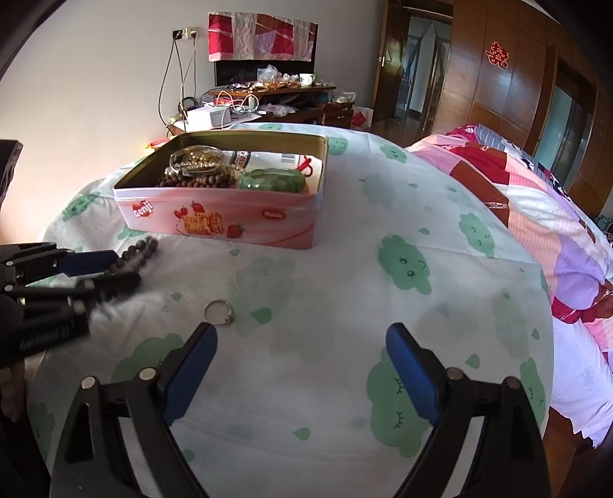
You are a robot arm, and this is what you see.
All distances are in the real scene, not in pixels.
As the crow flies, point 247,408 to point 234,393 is 1.1 centimeters.
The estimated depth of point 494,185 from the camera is 41.8 centimeters.
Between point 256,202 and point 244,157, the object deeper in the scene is point 244,157.
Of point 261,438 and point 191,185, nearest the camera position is point 261,438.
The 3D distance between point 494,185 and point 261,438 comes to 67.1 centimeters.
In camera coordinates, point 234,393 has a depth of 10.8 centimeters.
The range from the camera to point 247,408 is 10.3 centimeters.
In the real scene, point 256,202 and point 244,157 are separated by 16.0 centimeters, point to point.
